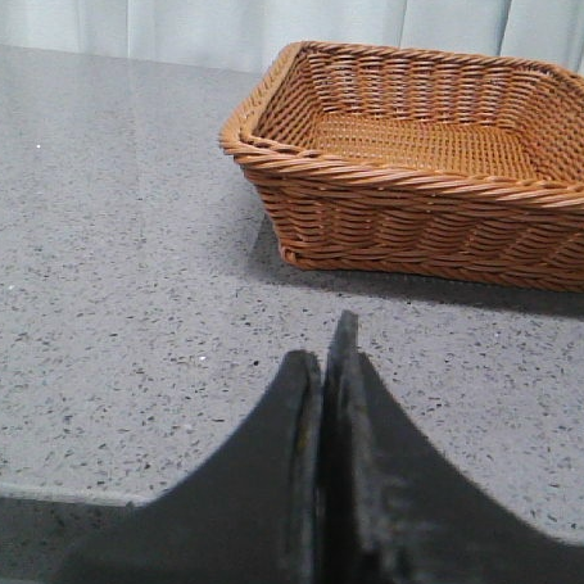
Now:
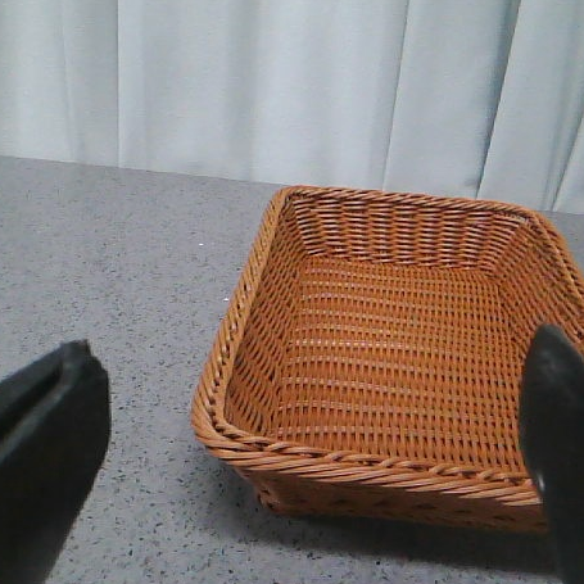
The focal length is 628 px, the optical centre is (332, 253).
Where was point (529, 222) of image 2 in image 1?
[549, 74]
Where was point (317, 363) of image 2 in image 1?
hidden
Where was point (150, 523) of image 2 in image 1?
[175, 268]
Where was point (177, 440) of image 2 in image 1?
[199, 221]
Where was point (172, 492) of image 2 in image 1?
[196, 251]
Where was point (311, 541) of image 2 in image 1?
[339, 287]
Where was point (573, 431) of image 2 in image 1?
on the gripper
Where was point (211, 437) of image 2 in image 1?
[238, 146]
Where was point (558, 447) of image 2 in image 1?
on the gripper
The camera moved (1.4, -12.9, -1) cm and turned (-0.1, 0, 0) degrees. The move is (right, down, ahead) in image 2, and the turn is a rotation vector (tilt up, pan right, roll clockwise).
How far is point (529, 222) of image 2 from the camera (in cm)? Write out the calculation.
In image 1: (549, 74)
Lens distortion: small
Without the rotation = (549, 74) rotated by (0.1, 0, 0) degrees = (549, 73)
Parallax in y = 73 - 222 = -149 px
Pixels from centre = 73 - 253 = -180 px
Depth = (focal length · move down - pixels from centre · move ahead) / parallax = (628 · (-12.9) - (-180) · (-1)) / (-149) = (-8101.2 - 180) / (-149) = -8281.2 / (-149) = 55.6 cm
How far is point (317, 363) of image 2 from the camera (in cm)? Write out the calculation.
In image 1: hidden, so can't triangulate
Depth by eye ≈ 43.3 cm
